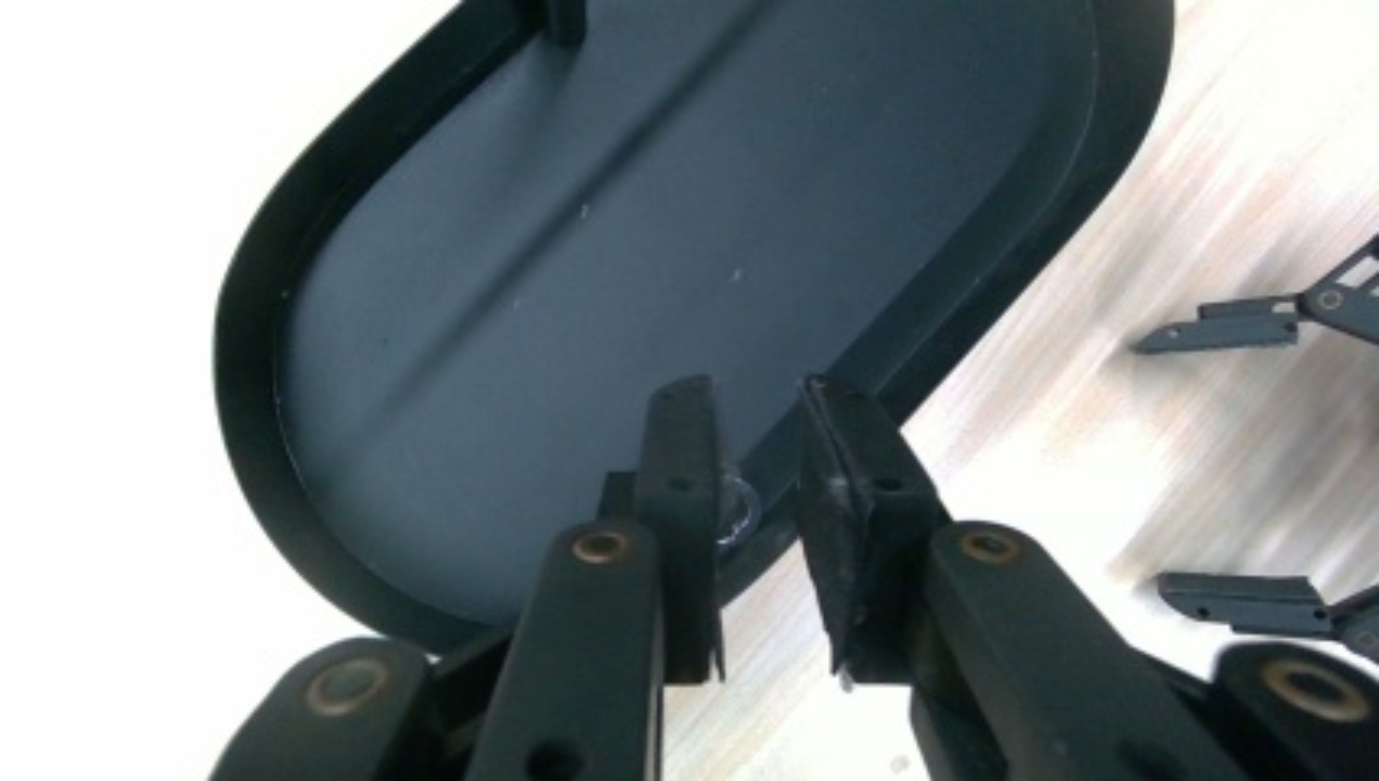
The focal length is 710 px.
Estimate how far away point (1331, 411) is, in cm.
24.9
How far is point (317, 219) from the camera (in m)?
0.191
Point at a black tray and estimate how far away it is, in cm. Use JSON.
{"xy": [752, 193], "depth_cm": 21.5}
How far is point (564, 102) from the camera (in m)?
0.205
